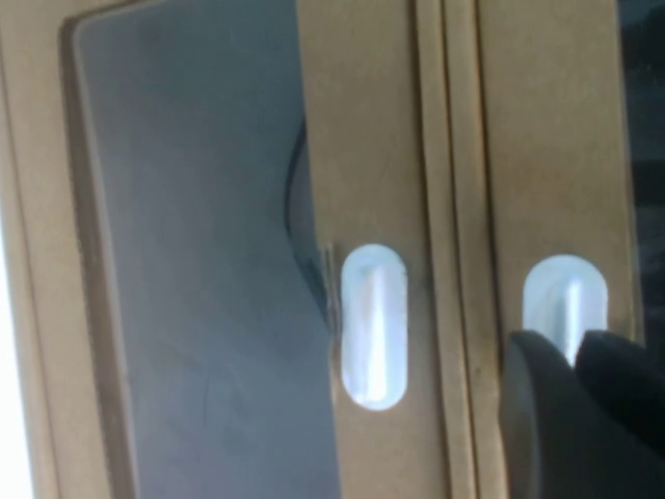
1. Do you think pixel (201, 414) or pixel (407, 345) is closer to the camera?
pixel (407, 345)
2. How far off is pixel (160, 333) from whoever took this picture?
18.7 cm
3. is pixel (547, 237) more distant from the lens than pixel (222, 448)
Answer yes or no.
no
